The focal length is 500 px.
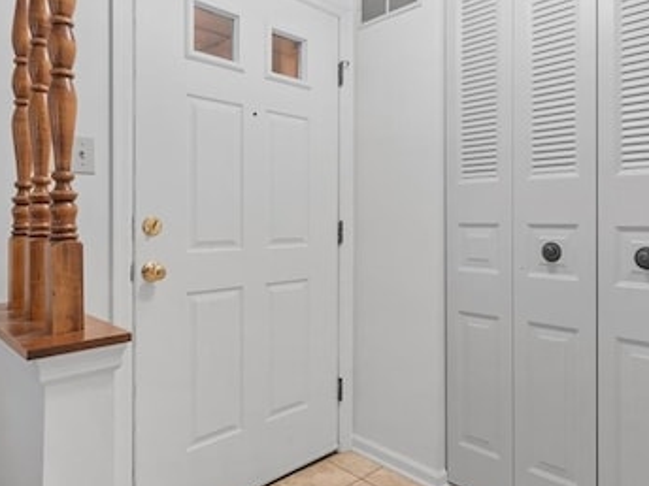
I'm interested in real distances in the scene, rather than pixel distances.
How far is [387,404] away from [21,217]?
1633 mm

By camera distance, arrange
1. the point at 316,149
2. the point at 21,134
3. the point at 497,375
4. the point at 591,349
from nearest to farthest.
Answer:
the point at 21,134
the point at 591,349
the point at 497,375
the point at 316,149

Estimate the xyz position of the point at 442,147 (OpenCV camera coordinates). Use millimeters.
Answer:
(507, -405, 2041)

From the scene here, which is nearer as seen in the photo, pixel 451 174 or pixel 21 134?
pixel 21 134

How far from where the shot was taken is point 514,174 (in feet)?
5.96

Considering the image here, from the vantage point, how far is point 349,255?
2.45 m

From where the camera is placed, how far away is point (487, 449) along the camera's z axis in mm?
1968

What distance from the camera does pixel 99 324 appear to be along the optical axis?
1.12 meters

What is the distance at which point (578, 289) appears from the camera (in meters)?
1.66

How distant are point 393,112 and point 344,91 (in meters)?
0.30

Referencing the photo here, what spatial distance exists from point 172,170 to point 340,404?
1344 mm

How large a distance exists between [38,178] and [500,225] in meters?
1.49

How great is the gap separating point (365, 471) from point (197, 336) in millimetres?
987

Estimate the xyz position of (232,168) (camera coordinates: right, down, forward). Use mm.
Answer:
(-348, -302, 2028)

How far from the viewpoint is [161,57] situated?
182 centimetres

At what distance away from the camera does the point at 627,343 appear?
1.55 metres

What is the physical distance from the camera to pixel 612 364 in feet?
5.19

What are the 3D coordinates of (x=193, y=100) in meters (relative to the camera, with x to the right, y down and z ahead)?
(-0.47, -0.54, 1.91)

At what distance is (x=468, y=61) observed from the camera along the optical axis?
1.94 metres

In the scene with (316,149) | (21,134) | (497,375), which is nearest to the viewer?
(21,134)

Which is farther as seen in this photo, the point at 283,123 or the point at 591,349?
the point at 283,123

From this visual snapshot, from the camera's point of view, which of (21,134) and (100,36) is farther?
(100,36)

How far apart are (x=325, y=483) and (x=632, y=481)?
1.21 meters
